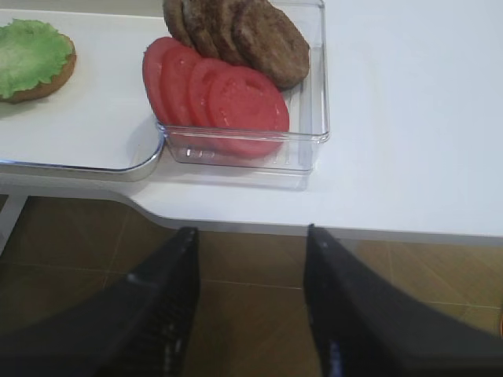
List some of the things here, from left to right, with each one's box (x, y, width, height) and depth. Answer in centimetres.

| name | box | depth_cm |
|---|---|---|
| white tray | [0, 9, 167, 172] | 35.7 |
| brown burger patty | [0, 35, 77, 69] | 36.4 |
| green lettuce leaf | [0, 20, 73, 79] | 38.5 |
| red tomato slice | [142, 37, 40, 87] | 29.0 |
| clear plastic container | [160, 0, 169, 174] | 37.9 |
| red tomato slice | [160, 46, 42, 80] | 30.8 |
| brown burger patty | [163, 0, 30, 47] | 33.0 |
| brown burger patty | [182, 0, 37, 58] | 33.0 |
| red tomato slice | [188, 58, 42, 69] | 32.0 |
| red tomato slice | [207, 67, 82, 91] | 32.8 |
| brown burger patty | [207, 0, 42, 66] | 35.1 |
| brown burger patty | [233, 0, 77, 89] | 36.3 |

